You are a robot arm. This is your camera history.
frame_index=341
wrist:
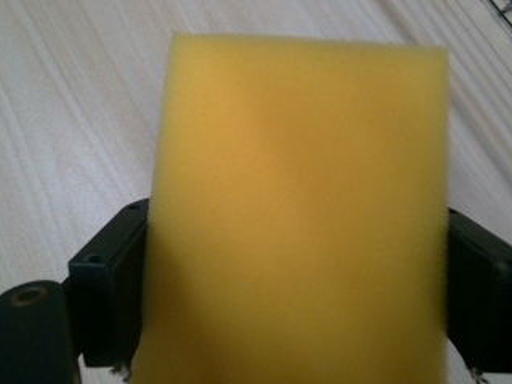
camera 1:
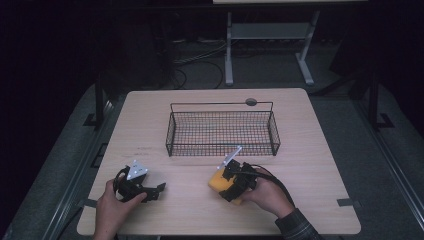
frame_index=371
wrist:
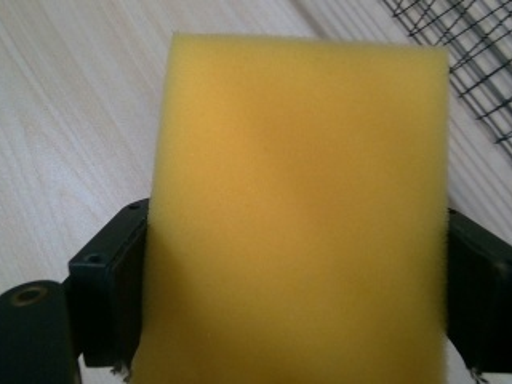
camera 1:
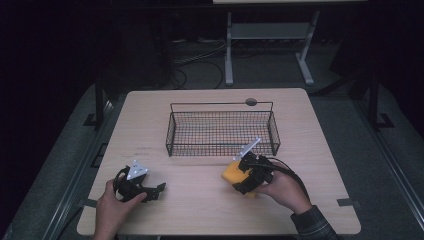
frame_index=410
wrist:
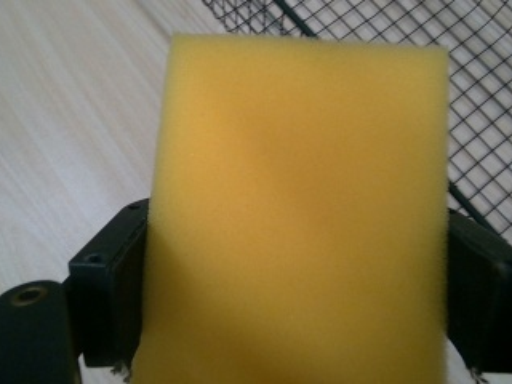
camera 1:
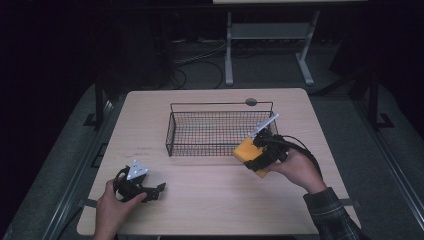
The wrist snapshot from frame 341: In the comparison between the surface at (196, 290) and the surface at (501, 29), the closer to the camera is the surface at (196, 290).
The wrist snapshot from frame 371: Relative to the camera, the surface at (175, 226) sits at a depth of 76 millimeters.
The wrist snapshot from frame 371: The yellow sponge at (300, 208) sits 75 millimeters from the camera.
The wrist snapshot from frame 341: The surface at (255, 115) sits 76 millimeters from the camera.
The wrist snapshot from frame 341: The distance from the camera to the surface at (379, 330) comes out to 74 millimeters.
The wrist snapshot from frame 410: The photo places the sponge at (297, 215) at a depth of 74 millimeters.
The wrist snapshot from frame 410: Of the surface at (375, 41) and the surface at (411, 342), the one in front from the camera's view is the surface at (411, 342).
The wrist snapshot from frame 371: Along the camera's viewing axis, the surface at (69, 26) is 179 millimeters out.
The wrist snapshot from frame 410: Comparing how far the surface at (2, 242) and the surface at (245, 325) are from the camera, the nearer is the surface at (245, 325).
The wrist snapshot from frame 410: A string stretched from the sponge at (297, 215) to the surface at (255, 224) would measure 9 millimeters.
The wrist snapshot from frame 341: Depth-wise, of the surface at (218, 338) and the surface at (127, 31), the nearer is the surface at (218, 338).
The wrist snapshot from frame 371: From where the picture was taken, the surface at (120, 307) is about 67 millimeters away.
